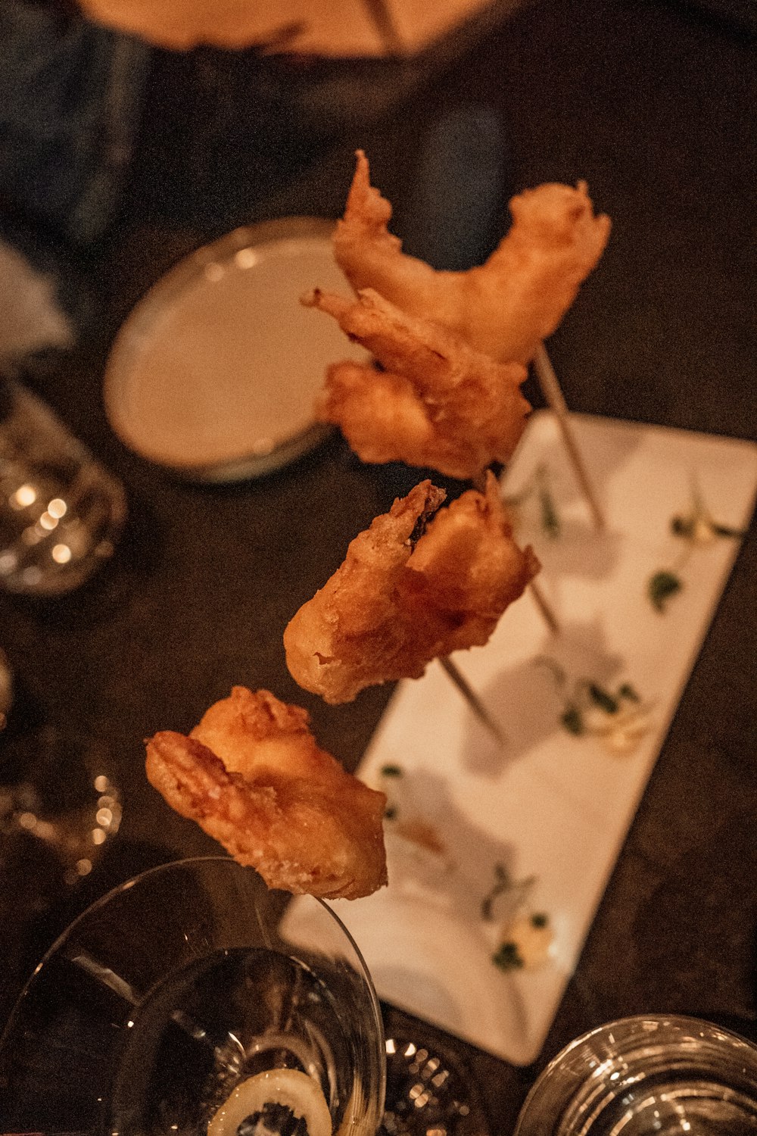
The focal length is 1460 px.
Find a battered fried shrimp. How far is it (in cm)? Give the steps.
Pixel: (486, 288)
Edge pixels: (336, 257), (588, 273)
Apparent size = sqrt((588 - 336)^2 + (273 - 257)^2) = 253 px
Actual size: about 7.9 cm
Distance = focal length * actual size / apparent size = 1460 * 7.9 / 253 = 45.6 cm
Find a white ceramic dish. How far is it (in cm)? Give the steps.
Pixel: (229, 356)
Edge pixels: (157, 463), (320, 220)
Apparent size = sqrt((320 - 157)^2 + (463 - 220)^2) = 293 px
Actual size: about 13.2 cm
Distance = focal length * actual size / apparent size = 1460 * 13.2 / 293 = 65.8 cm
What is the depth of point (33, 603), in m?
0.647
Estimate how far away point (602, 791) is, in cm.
50.4
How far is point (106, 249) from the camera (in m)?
0.765
